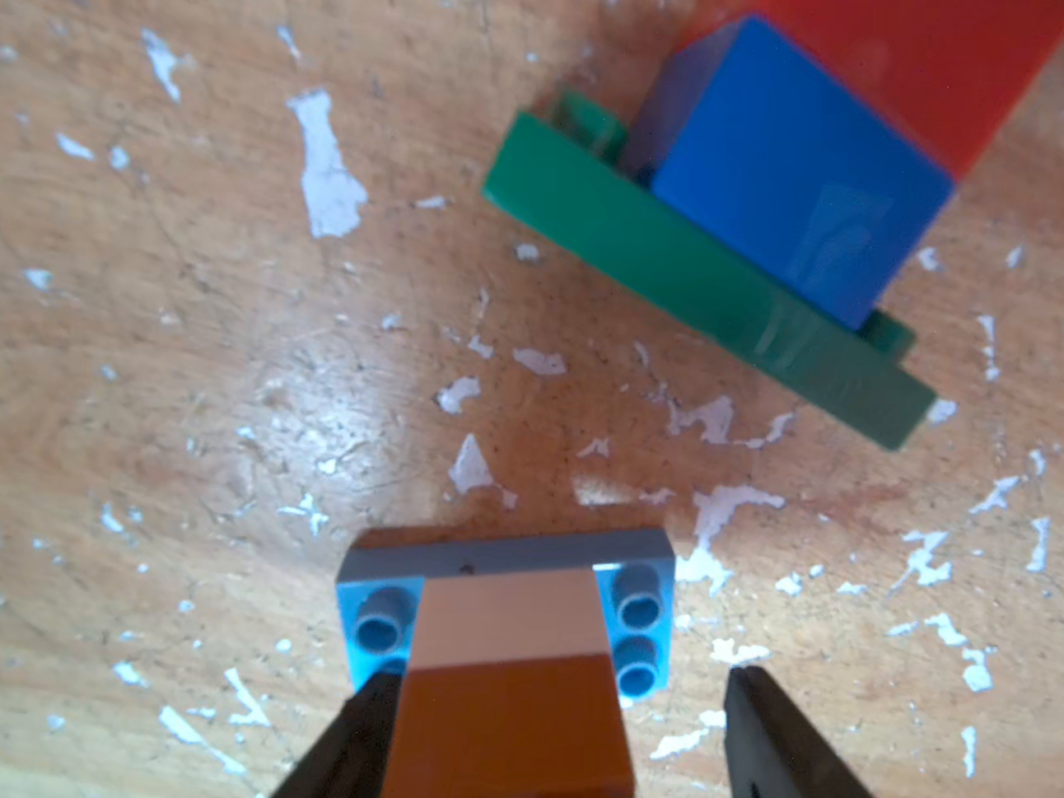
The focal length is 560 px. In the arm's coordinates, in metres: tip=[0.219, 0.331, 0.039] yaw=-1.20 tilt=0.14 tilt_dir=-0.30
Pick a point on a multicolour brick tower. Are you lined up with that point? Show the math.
Multicolour brick tower: at (877, 28)
Spot straight below the gripper: (560, 593)
Offset right in the image ≈ 0.031 m
Offset up in the image ≈ 0.093 m
Image right, in the arm's axes = (cos(yaw), sin(yaw)) = (cos(-1.20), sin(-1.20)) = (0.362, -0.932)
Image up, in the arm's axes = (-sin(yaw), cos(yaw)) = (0.932, 0.362)
Move = offset right · image right + offset up · image up = 0.031 · (0.362, -0.932) + 0.093 · (0.932, 0.362) = (0.098, 0.005) m
Goal = tip + move = (0.219, 0.331) + (0.098, 0.005) = (0.317, 0.336) m
Distance to move = √(0.098² + 0.005²) = 0.098 m
Lined up (within 0.02 m)? 0.098 ≥ 0.02, so no
